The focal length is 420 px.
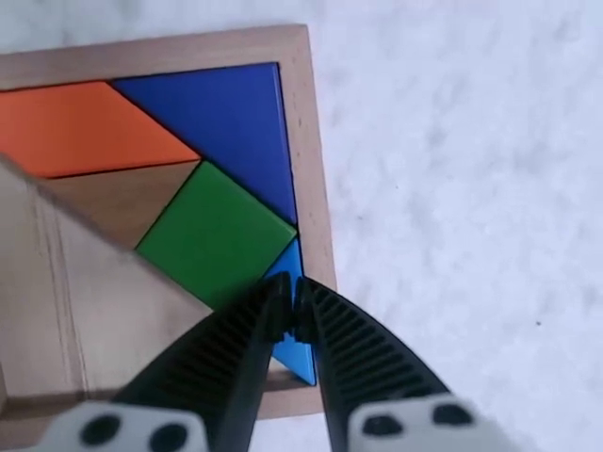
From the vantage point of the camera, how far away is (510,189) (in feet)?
0.477

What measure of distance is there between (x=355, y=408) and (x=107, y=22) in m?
0.132

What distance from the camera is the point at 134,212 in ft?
0.432

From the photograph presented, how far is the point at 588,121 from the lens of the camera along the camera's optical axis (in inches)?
5.69

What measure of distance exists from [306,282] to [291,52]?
0.070m

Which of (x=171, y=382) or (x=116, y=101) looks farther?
(x=116, y=101)

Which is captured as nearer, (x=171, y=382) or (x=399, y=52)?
(x=171, y=382)

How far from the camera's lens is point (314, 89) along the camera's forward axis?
0.131 metres

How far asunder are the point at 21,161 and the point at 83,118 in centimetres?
2.3

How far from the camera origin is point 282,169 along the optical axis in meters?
0.132

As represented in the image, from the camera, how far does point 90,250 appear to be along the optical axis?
0.457ft

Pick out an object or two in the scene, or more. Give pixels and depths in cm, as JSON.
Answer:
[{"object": "small blue triangle", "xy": [294, 356], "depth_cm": 14.0}, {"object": "tray", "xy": [313, 152], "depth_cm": 13.4}]

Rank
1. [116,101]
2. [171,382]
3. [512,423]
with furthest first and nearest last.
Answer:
[512,423] → [116,101] → [171,382]

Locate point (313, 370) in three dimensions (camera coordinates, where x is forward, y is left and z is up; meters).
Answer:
(0.141, -0.001, -0.048)

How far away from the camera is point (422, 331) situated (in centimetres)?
14.9

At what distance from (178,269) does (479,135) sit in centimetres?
10.8

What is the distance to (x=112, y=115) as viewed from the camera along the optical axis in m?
0.127

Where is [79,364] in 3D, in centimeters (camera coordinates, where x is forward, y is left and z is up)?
(14.3, 7.7, -4.6)
